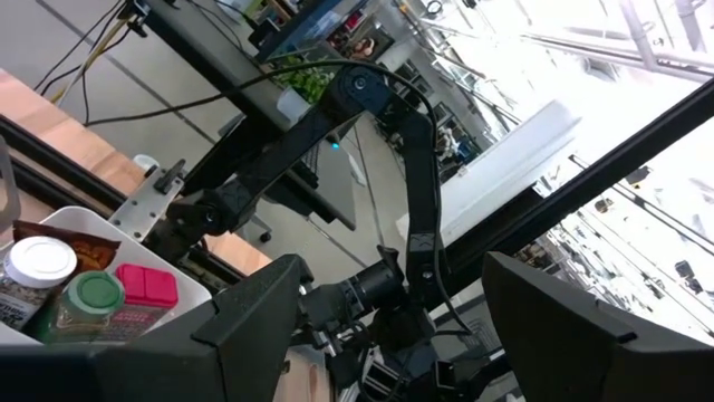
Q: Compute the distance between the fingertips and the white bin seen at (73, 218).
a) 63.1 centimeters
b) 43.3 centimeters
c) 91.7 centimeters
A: b
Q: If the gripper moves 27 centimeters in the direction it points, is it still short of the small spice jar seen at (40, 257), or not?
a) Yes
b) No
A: b
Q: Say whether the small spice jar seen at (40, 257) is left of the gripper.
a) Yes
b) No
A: a
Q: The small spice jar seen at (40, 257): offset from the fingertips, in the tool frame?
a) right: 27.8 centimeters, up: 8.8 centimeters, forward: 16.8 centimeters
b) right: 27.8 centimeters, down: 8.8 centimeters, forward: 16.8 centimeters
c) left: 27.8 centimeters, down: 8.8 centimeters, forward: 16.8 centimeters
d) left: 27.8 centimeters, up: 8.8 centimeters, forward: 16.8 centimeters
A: c
